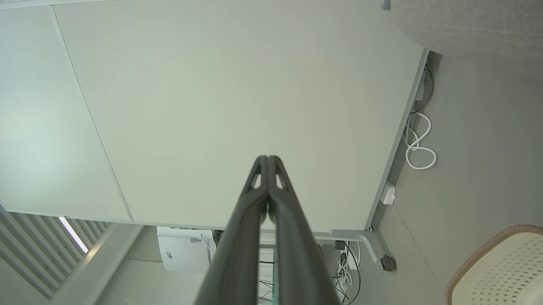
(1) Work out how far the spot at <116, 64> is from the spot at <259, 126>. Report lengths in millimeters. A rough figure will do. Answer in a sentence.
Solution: It comes to 516 mm.
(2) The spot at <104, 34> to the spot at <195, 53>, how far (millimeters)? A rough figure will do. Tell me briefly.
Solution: Best guess: 292 mm.
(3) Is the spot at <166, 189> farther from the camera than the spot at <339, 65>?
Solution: Yes
